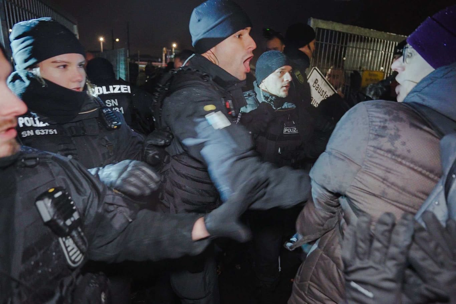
How much is the width of the police radio near 63,222?
Roughly 7.3 centimeters
Sanity check: how long is the police radio near 63,222 really?
Roughly 18.2 centimeters
Depth to the jacket sleeve near 228,149, please.
Roughly 88.1 centimeters
What's the jacket sleeve near 228,149's width?
Roughly 17.0 centimeters
What's the real length of the tactical vest near 182,166, longest dimension?
Roughly 56.2 centimeters
How long would a straight line from the police officer near 277,151 to the jacket sleeve near 228,149 be?
Roughly 100.4 centimeters
Wider than 23 centimeters? I mean the leather glove near 129,177. True or false?
False
